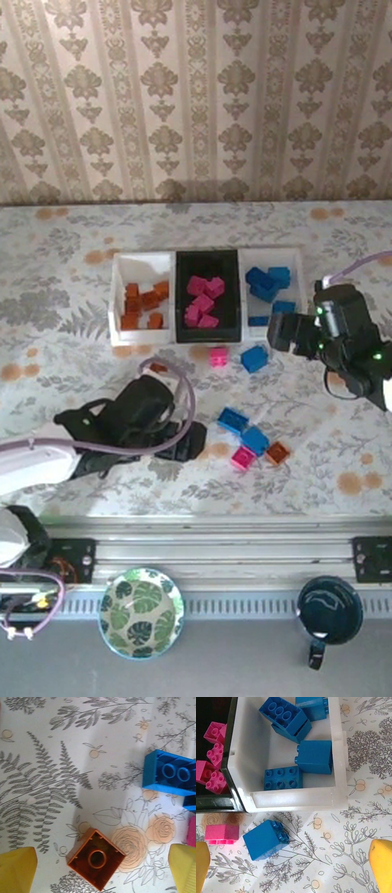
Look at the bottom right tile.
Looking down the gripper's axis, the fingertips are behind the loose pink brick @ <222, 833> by 0.110 m.
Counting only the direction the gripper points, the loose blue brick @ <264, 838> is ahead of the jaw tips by 0.090 m.
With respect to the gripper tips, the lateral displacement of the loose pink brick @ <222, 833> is 0.082 m to the left.
